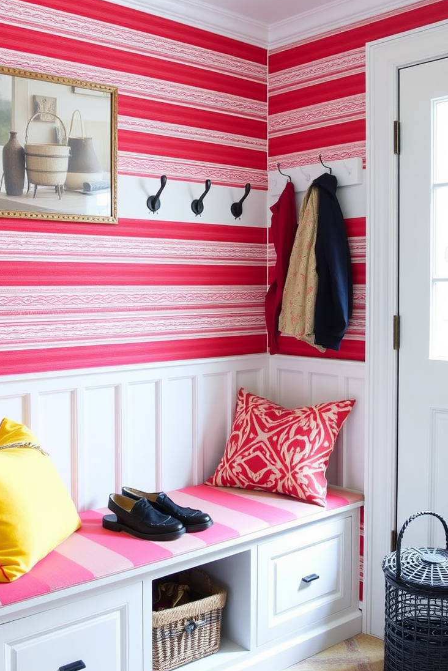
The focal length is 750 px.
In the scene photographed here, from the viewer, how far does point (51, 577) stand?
6.65 feet

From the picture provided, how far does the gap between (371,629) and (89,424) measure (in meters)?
1.37

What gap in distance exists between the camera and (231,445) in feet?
9.95

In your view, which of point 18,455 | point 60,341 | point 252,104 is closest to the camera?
point 18,455

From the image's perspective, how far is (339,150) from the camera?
3.03 meters

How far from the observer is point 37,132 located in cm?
251

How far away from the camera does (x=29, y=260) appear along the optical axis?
251 centimetres

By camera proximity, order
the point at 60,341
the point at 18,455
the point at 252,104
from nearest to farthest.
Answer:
the point at 18,455, the point at 60,341, the point at 252,104

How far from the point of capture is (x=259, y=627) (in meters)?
2.57

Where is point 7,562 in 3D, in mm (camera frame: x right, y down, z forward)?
(-585, 612, 1994)

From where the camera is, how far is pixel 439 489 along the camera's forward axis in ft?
9.05

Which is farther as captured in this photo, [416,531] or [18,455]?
[416,531]

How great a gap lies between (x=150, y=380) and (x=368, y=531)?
1.03 meters

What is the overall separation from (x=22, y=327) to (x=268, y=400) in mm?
1167

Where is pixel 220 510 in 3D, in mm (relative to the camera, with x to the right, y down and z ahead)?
(-13, 629, 2689)

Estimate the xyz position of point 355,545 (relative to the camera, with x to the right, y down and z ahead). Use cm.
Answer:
(52, 83, 296)

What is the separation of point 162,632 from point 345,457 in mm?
1076

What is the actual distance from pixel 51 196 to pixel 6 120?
0.29 meters

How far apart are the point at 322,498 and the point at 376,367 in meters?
0.54

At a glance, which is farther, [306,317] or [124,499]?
[306,317]

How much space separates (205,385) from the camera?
310cm

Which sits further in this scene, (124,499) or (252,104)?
(252,104)

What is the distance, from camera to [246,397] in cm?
316
